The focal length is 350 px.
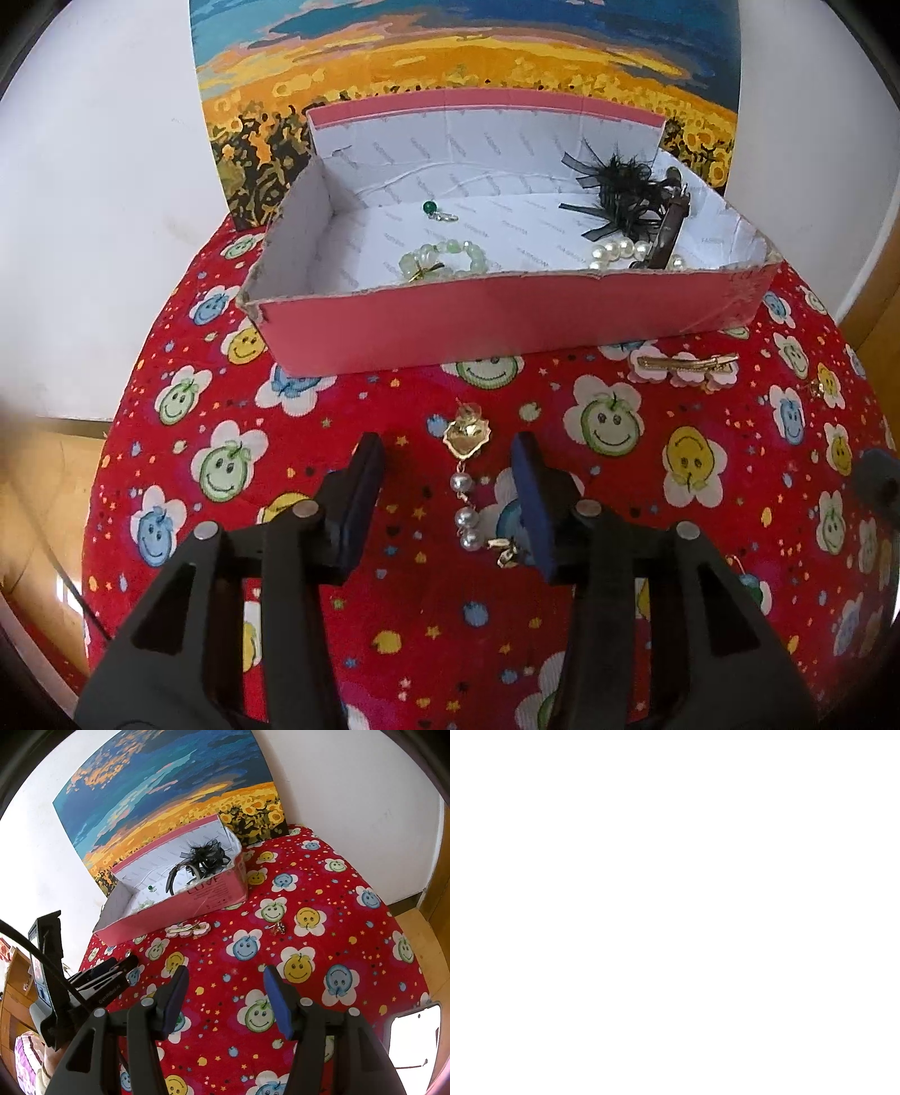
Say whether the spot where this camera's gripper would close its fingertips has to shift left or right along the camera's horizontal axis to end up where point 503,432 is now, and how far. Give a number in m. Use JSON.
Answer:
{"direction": "right", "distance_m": 0.022}

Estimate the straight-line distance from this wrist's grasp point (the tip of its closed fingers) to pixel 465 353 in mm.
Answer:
40

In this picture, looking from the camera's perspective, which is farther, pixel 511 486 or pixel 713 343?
pixel 713 343

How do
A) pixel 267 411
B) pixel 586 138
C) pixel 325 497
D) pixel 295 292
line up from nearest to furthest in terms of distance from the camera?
pixel 325 497, pixel 267 411, pixel 295 292, pixel 586 138

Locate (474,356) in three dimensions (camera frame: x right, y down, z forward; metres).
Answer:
(0.012, -0.001, 0.145)

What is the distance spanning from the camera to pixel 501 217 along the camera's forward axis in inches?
8.73

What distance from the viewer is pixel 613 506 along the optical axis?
4.16 inches

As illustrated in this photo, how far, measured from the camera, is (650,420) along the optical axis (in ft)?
0.41

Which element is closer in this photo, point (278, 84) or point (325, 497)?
point (325, 497)

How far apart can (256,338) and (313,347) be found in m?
0.06

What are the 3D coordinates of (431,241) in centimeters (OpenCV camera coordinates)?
(-0.8, -7.2, 20.5)

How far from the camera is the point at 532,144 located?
0.705ft

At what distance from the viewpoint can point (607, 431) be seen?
0.406 ft

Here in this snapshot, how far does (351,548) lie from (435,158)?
9.67 inches

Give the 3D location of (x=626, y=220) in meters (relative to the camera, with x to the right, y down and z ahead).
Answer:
(0.122, -0.093, 0.194)

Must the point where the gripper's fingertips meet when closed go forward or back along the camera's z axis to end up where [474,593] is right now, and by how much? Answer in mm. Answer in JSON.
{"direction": "back", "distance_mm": 38}

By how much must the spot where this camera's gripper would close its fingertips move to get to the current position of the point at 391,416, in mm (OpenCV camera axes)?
(-21, -12, 4)

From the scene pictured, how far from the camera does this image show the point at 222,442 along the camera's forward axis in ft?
0.42

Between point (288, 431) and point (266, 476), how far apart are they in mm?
22

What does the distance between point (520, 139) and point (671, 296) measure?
0.17 metres

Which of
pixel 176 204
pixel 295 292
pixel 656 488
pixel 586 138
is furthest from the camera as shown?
pixel 176 204

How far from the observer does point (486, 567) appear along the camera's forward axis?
3.86 inches

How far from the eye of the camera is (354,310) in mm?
116

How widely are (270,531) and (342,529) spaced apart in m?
0.02

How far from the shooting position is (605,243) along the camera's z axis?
199 mm

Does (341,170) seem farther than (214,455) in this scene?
Yes

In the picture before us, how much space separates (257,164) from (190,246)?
0.576 ft
